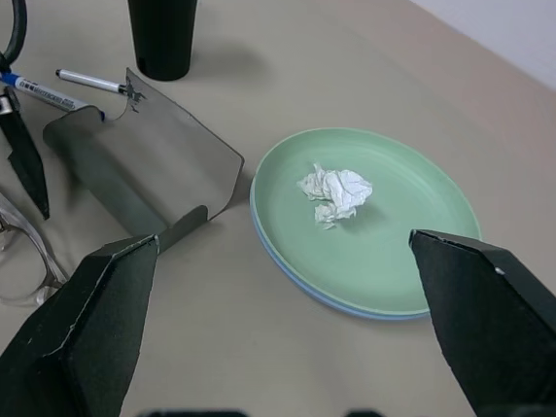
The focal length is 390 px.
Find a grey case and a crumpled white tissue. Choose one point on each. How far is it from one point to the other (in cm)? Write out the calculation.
Grey case: pixel (143, 171), depth: about 32.8 cm
Crumpled white tissue: pixel (334, 191), depth: about 31.3 cm
Gap in the image plane: about 16.0 cm
Depth gap = 32.8 - 31.3 = 1.5 cm
Straight-line distance = sqrt(gap in the image plane^2 + depth gap^2) = sqrt(16.0^2 + 1.5^2) = 16.1 cm
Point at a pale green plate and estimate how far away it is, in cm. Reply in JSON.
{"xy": [383, 249], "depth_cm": 31.5}
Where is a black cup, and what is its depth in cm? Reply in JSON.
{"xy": [164, 21], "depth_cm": 37.0}
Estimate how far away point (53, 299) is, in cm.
6.7
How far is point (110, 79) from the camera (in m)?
0.408
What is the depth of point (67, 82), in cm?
39.5
